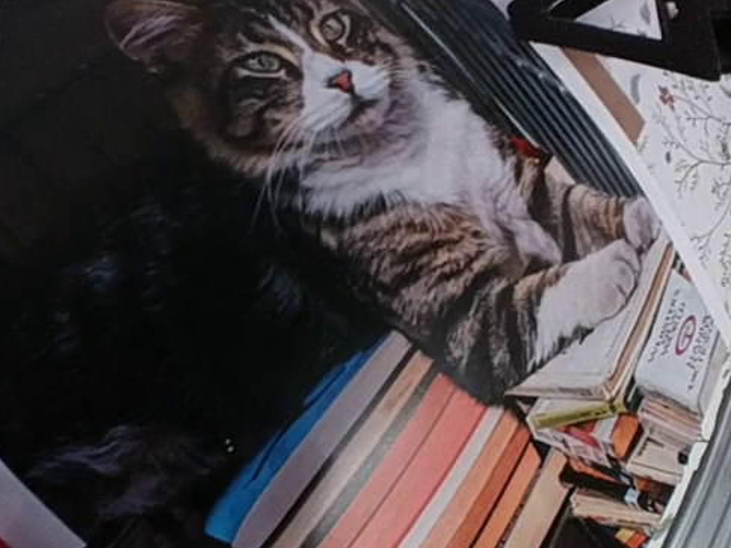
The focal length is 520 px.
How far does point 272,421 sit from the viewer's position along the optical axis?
0.462 feet

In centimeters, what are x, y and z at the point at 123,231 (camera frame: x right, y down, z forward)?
(-6.8, -1.2, 13.4)

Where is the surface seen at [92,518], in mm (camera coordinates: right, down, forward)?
(-73, 65, 114)

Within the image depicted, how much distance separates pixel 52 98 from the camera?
0.132 meters

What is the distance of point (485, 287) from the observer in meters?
0.181

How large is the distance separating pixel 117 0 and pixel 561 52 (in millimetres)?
205

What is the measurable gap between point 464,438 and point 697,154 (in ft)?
0.838

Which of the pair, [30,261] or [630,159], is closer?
[30,261]

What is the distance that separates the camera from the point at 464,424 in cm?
16.6

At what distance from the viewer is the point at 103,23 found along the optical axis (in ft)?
0.471

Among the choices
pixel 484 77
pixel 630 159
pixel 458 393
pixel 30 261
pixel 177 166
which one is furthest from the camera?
pixel 630 159

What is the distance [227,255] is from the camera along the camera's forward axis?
0.146 metres

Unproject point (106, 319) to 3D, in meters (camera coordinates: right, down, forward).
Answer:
(-0.070, 0.012, 0.127)

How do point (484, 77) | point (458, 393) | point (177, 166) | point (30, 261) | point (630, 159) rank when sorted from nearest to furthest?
point (30, 261) < point (177, 166) < point (458, 393) < point (484, 77) < point (630, 159)

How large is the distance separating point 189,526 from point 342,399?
58 millimetres

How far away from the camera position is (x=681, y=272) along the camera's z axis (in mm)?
245

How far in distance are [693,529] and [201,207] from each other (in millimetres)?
285

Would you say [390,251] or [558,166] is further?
[558,166]

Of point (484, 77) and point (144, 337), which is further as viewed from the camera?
point (484, 77)

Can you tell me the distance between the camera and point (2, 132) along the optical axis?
124 millimetres

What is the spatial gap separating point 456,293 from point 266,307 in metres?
0.066

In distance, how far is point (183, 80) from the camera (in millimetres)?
152

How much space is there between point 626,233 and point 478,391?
4.61 inches
